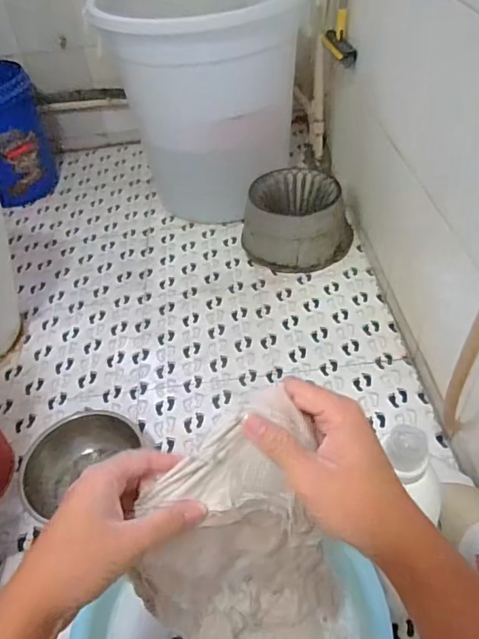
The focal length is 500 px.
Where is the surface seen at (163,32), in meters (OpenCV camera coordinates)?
(-0.187, -0.704, 1.234)

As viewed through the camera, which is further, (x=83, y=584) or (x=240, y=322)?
(x=240, y=322)

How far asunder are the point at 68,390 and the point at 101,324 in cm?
21.2

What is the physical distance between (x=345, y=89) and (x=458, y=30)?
64.0 centimetres

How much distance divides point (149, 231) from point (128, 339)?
43.7cm

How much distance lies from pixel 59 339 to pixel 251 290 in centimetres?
50.1

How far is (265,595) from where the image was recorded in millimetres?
599

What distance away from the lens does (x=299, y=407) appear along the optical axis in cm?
34.4

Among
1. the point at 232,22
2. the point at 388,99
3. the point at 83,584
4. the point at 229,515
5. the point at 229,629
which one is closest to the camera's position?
the point at 83,584

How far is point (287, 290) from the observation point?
1.30 m

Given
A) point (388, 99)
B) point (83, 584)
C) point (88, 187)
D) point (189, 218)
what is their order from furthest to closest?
1. point (88, 187)
2. point (189, 218)
3. point (388, 99)
4. point (83, 584)

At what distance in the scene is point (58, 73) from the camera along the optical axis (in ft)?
5.55

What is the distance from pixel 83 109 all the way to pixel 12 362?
1.04 meters

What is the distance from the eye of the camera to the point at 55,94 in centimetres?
173.3

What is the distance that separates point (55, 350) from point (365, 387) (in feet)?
2.41

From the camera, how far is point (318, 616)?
58.8 centimetres

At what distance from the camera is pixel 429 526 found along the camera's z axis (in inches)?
12.16

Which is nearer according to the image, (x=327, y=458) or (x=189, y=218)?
(x=327, y=458)

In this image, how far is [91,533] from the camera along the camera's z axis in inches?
13.13

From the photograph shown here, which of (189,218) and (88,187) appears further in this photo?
(88,187)

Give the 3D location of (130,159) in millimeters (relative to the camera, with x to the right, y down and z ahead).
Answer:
(-395, -579, 1810)

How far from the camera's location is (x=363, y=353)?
1.12 meters

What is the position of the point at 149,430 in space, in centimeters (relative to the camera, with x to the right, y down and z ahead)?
(-18.7, 23.1, 104.4)
